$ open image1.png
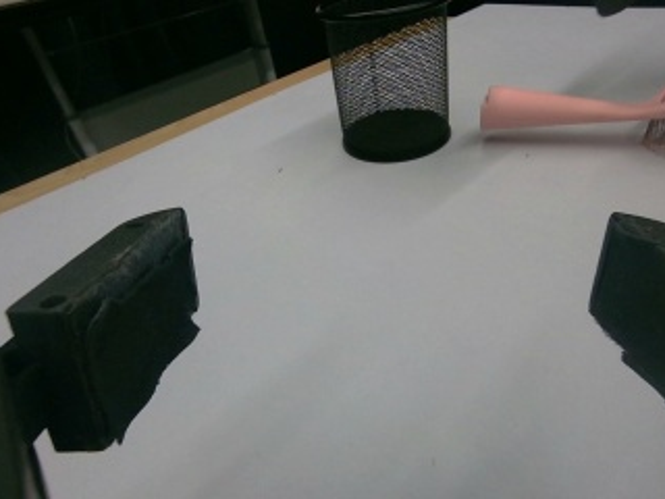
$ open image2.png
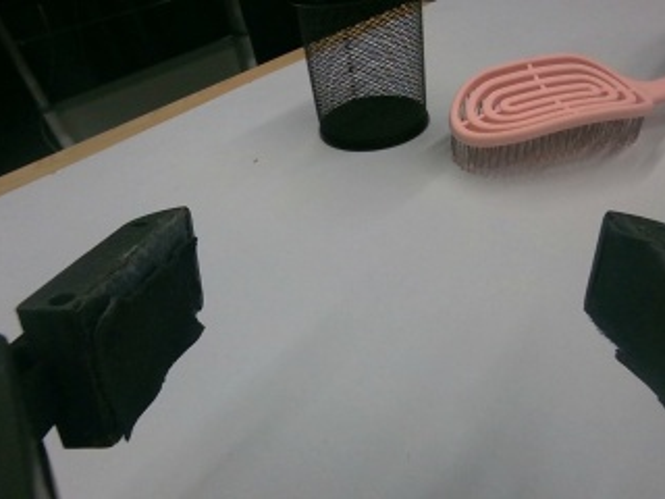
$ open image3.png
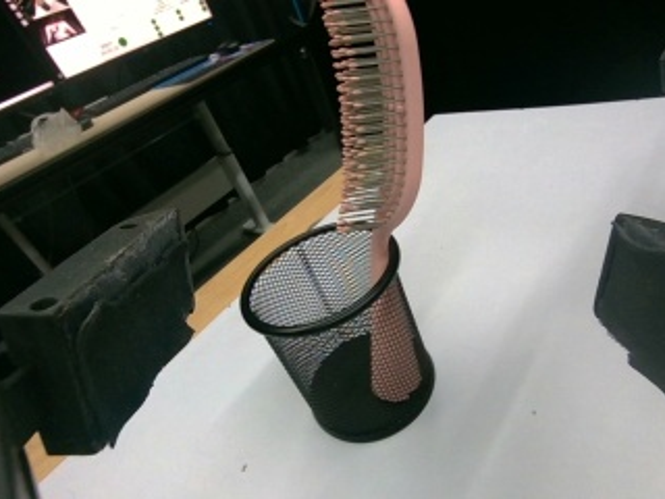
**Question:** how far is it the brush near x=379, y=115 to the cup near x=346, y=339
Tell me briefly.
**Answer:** 10.6 centimeters or so.

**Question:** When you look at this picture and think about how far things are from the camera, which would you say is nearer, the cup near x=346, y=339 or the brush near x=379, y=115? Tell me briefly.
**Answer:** The brush is nearer.

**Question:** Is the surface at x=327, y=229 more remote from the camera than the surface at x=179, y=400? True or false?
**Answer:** false

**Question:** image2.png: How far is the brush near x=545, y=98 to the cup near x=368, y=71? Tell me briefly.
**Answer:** 10.9 centimeters or so.

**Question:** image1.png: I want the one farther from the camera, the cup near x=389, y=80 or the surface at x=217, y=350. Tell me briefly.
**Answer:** The cup near x=389, y=80 lies farther out.

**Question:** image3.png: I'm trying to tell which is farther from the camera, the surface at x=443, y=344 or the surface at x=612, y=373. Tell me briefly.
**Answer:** The surface at x=443, y=344 is deeper.

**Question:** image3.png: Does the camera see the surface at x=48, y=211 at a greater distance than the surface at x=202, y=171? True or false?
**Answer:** false

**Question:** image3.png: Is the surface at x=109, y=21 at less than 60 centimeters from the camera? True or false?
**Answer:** false

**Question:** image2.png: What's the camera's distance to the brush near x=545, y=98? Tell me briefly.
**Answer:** Around 26.2 centimeters.

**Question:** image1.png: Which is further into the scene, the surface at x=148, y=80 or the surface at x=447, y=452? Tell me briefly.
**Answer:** The surface at x=148, y=80.

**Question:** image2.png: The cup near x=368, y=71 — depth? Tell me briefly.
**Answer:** 28.3 centimeters from the camera.

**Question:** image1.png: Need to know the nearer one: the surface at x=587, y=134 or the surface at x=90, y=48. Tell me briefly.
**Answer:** the surface at x=587, y=134

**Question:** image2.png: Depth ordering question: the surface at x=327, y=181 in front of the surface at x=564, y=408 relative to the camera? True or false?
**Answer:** false

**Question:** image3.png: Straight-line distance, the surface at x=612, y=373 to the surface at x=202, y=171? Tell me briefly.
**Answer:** approx 173.2 centimeters

